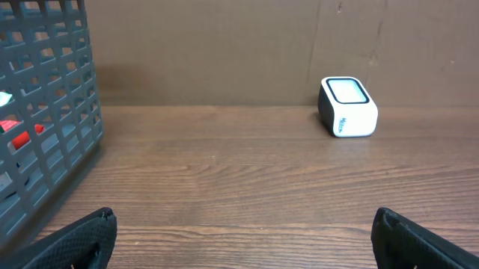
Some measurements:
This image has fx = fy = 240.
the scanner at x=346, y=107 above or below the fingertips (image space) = above
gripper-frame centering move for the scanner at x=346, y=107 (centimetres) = right by 19.9 / down by 8.0
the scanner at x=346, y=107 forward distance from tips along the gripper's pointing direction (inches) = 14.1
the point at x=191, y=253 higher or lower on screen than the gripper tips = lower
